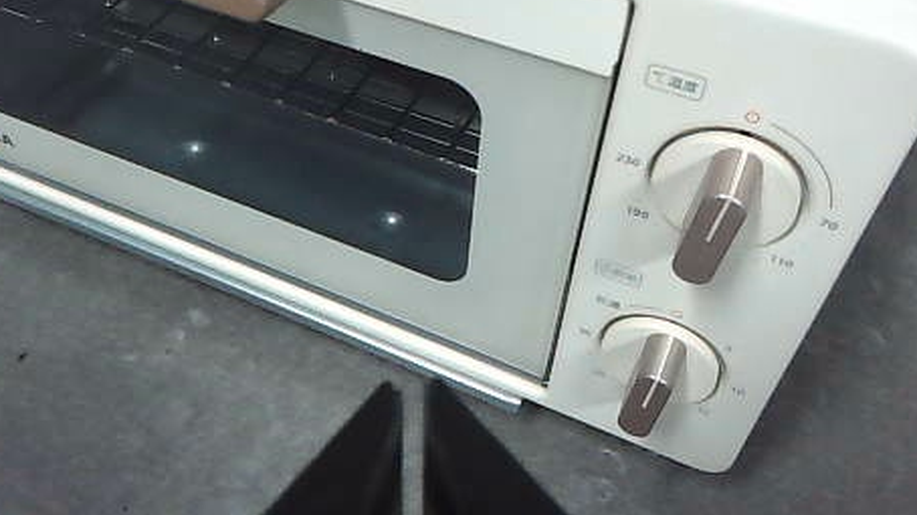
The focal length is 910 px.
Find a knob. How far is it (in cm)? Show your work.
Pixel: (726, 188)
Opposite edges: (668, 216), (801, 182)
Apparent span = √((801 - 668)² + (216 - 182)²) = 137 px
Actual span ≈ 3.3 cm
Depth = focal length · actual span / apparent span = 910 · 3.3 / 137 = 21.9 cm
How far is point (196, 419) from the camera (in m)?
0.345
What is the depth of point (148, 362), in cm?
36.2
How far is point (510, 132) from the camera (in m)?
0.246
